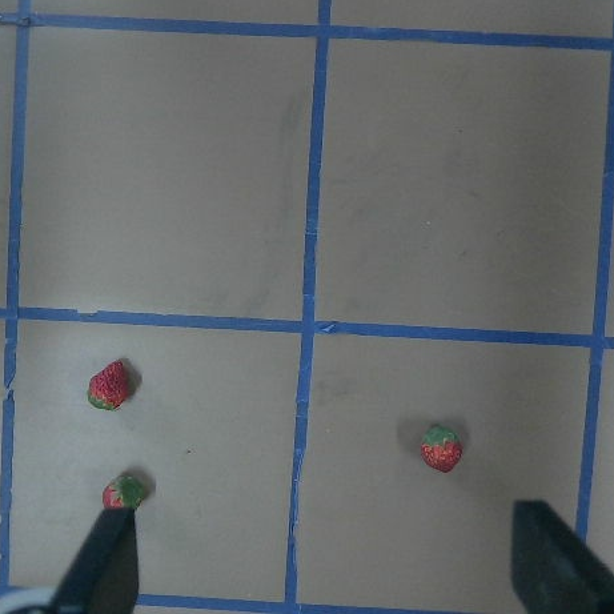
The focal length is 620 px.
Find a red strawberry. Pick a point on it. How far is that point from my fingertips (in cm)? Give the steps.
Where the fingertips would meet: at (320, 519), depth ≈ 16.0 cm
Red strawberry: at (441, 444), depth ≈ 48.0 cm
Forward = object depth - fingertip depth = 48.0 - 16.0 = 32.0 cm
Right of the fingertips ≈ 11.8 cm
Down from the fingertips ≈ 5.7 cm
Distance = √(forward² + right² + down²) = √(32.0² + 11.8² + 5.7²) = 34.6 cm
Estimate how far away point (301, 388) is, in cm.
50.8
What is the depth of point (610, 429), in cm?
50.5
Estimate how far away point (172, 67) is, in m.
0.49
